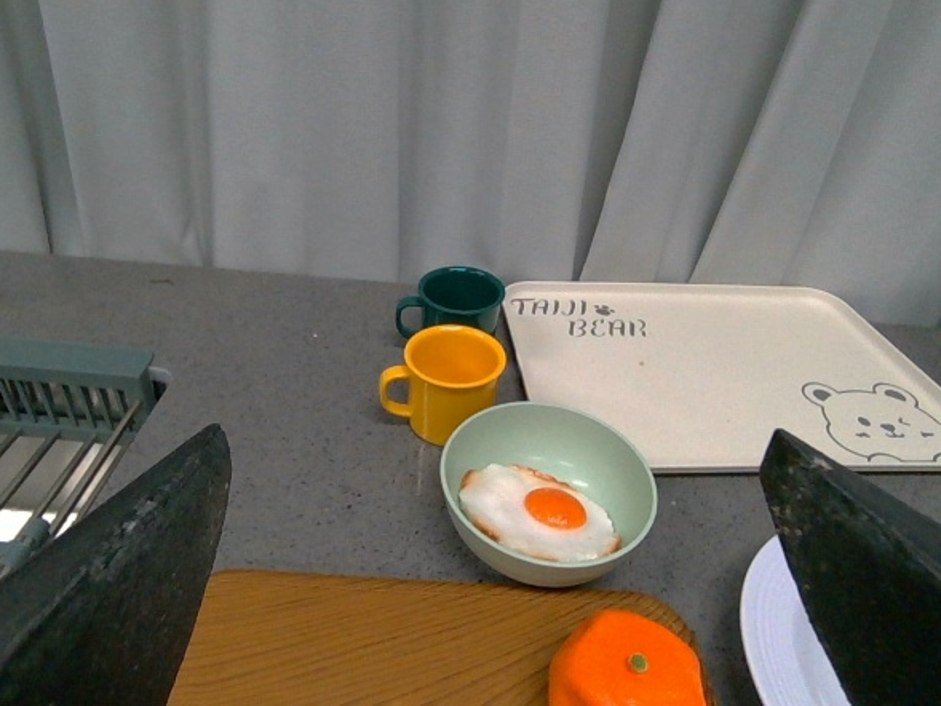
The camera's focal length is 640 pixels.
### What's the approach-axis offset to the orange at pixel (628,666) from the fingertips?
91 millimeters

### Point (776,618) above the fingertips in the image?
no

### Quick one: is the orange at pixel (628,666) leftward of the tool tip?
no

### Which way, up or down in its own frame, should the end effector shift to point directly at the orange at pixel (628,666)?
down

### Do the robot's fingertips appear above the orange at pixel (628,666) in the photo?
yes

